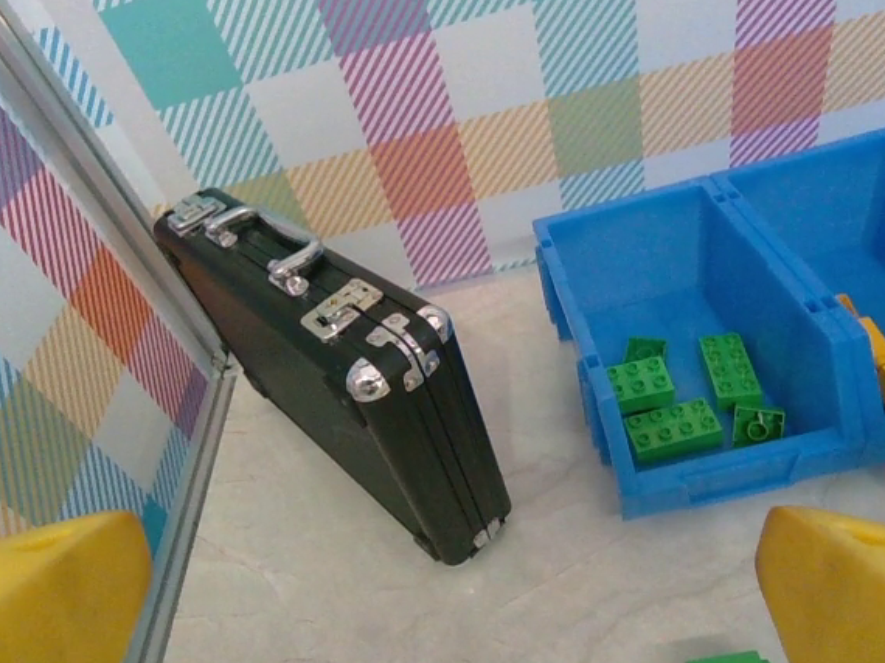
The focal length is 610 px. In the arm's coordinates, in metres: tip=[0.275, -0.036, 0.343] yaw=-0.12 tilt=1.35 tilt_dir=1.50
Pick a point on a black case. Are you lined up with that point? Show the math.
Black case: pixel (339, 373)
Where the gripper would land if lowered vertically: below the picture
Offset right in the picture ~ -0.080 m
Offset up in the picture ~ 0.166 m
Picture right, in the arm's axes = (cos(yaw), sin(yaw)) = (cos(-0.12), sin(-0.12)) = (0.993, -0.120)
Picture up, in the arm's axes = (-sin(yaw), cos(yaw)) = (0.120, 0.993)
Move = offset right * picture right + offset up * picture up = -0.080 * (0.993, -0.120) + 0.166 * (0.120, 0.993) = (-0.060, 0.174) m
Target = tip + move = (0.275, -0.036) + (-0.060, 0.174) = (0.215, 0.138) m
Distance to move = sqrt((-0.060)**2 + 0.174**2) = 0.184 m
Lined up (within 0.02 m)? 0.184 >= 0.02, so no
